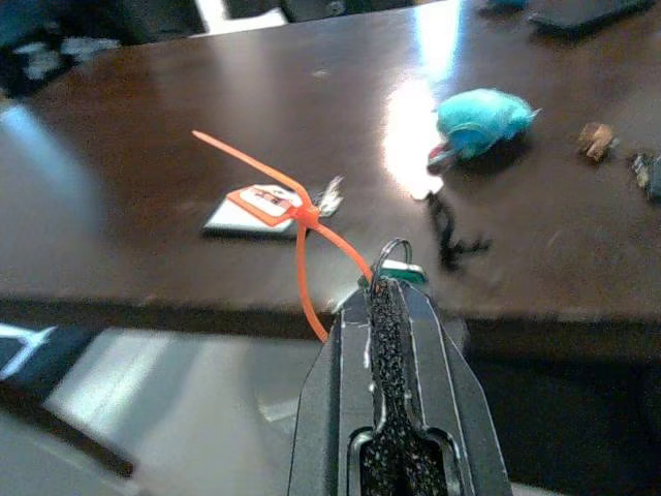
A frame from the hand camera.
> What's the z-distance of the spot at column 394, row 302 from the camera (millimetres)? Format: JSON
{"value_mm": 93}
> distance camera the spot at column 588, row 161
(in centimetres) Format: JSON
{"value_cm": 35.4}
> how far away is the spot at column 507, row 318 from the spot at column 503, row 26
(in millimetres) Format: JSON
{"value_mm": 518}
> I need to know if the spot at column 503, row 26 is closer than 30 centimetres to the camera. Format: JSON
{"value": false}
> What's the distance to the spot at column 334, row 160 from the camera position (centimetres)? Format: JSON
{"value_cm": 43.3}
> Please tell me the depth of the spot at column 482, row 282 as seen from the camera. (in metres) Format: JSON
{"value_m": 0.289}
